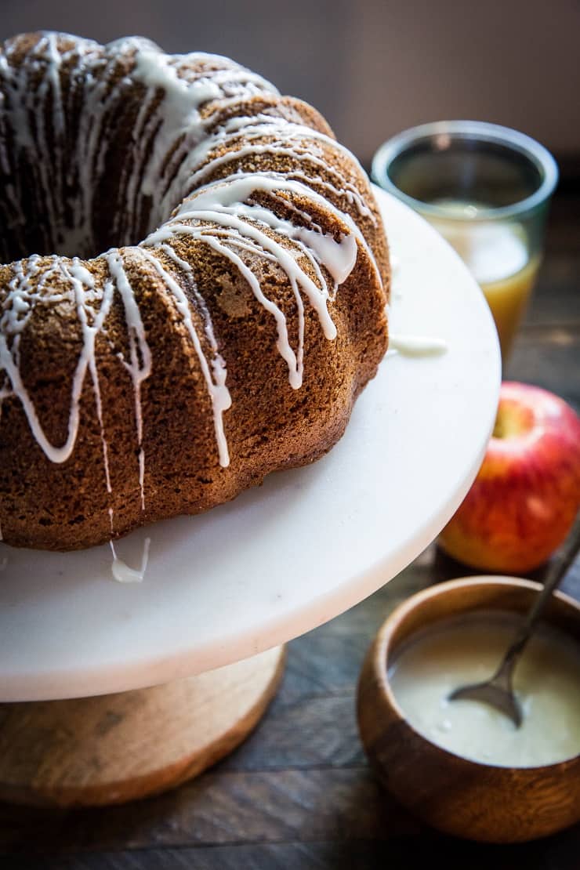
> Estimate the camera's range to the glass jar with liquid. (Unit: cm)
73.8 centimeters
